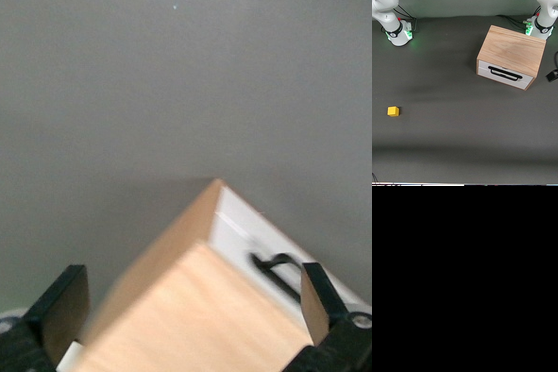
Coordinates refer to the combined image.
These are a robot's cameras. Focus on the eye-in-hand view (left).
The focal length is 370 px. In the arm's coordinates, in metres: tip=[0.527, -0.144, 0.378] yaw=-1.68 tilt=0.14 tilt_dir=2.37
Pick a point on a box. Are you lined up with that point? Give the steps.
Box: pixel (197, 315)
Going straight down, the gripper lands at: (235, 138)
Error right in the image ≈ -0.030 m
Error up in the image ≈ -0.147 m
Image right, in the arm's axes = (cos(yaw), sin(yaw)) = (cos(-1.68), sin(-1.68)) = (-0.109, -0.994)
Image up, in the arm's axes = (-sin(yaw), cos(yaw)) = (0.994, -0.109)
Move = error right * image right + error up * image up = -0.030 * (-0.109, -0.994) + (-0.147) * (0.994, -0.109) = (-0.143, 0.046) m
New position = tip + move = (0.527, -0.144) + (-0.143, 0.046) = (0.384, -0.098) m
Distance to move = sqrt((-0.143)^2 + 0.046^2) = 0.150 m
Lined up (within 0.02 m)? 0.150 >= 0.02, so no
